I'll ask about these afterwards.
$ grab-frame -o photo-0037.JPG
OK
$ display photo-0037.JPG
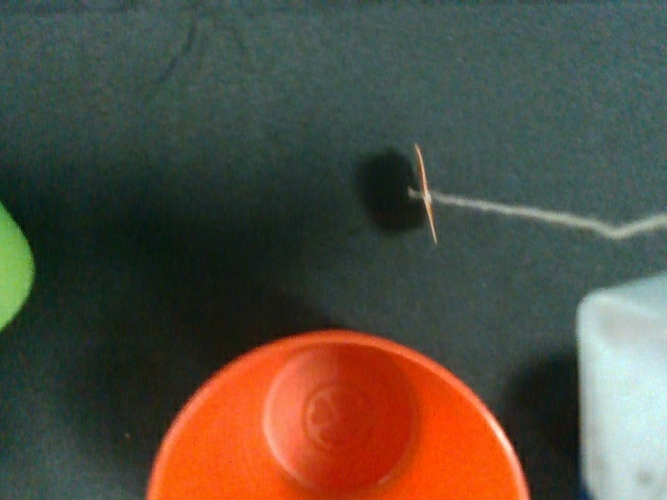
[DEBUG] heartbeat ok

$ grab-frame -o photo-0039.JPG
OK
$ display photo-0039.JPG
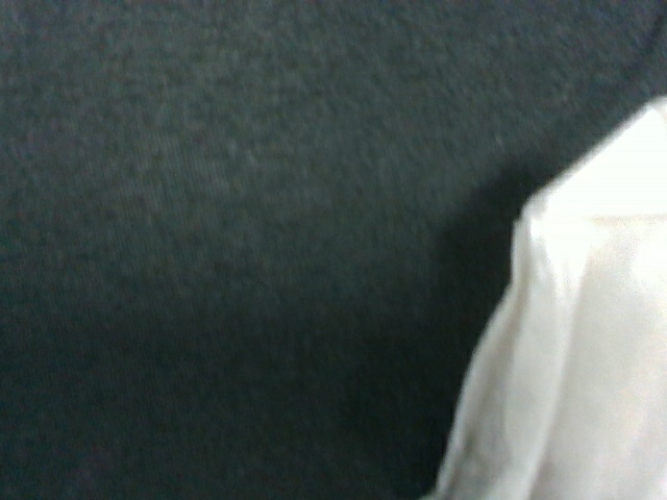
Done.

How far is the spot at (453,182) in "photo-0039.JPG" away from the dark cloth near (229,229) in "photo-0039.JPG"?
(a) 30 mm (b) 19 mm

(a) 30 mm

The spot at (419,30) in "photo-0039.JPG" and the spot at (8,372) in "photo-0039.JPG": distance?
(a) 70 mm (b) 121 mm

(a) 70 mm

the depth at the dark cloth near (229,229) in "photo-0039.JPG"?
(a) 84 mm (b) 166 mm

(a) 84 mm

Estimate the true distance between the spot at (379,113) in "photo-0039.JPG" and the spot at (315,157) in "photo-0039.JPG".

10 mm

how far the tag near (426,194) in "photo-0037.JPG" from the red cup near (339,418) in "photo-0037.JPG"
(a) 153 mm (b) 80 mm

(b) 80 mm

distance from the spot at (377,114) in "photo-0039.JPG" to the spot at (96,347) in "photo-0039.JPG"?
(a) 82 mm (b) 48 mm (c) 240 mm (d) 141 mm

(b) 48 mm

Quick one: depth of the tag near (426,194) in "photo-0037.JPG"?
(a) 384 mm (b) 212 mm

(b) 212 mm

